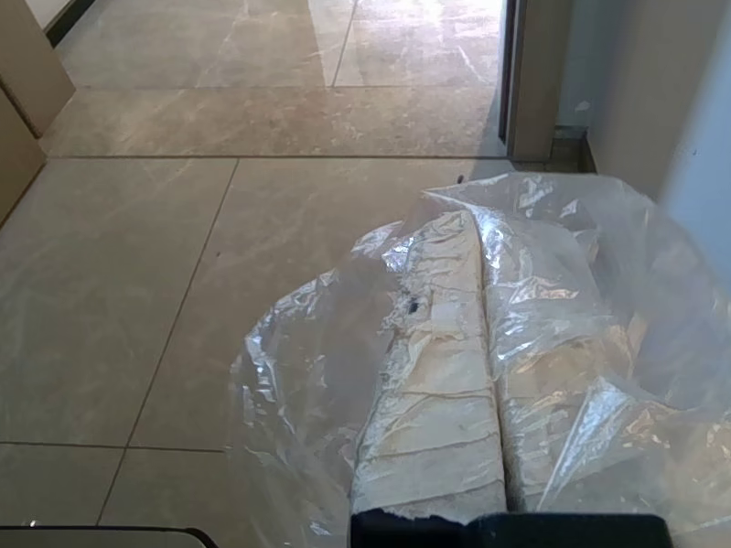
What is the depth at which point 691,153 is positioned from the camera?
24.24 inches

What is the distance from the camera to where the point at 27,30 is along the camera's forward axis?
1.287m

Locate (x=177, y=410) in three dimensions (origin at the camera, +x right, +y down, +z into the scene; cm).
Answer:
(-26.8, 19.5, 87.7)

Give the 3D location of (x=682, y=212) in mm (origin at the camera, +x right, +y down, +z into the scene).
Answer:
(361, -70, 639)

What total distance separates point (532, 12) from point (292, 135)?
0.557 metres

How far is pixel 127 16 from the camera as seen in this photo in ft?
5.497

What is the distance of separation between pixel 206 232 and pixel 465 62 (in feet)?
2.381

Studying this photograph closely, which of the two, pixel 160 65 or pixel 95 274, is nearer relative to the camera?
pixel 95 274

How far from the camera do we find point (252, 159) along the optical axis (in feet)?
4.000

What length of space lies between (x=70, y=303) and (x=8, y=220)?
0.280 m

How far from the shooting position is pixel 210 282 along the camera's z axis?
1.024m

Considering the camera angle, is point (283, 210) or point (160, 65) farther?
point (160, 65)

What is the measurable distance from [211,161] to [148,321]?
0.394m

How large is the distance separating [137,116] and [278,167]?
1.301ft

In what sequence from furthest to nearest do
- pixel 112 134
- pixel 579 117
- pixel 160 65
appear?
pixel 160 65 > pixel 112 134 > pixel 579 117

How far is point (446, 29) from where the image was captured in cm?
148.2

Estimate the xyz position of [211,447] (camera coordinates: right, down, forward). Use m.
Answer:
(-0.208, 0.237, 0.832)

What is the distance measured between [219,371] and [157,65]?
92.4cm

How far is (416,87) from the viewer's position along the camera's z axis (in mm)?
1326

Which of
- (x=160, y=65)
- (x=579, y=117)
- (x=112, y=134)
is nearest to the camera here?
(x=579, y=117)

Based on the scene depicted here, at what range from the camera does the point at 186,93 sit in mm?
1397

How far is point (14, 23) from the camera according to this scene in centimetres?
124.7
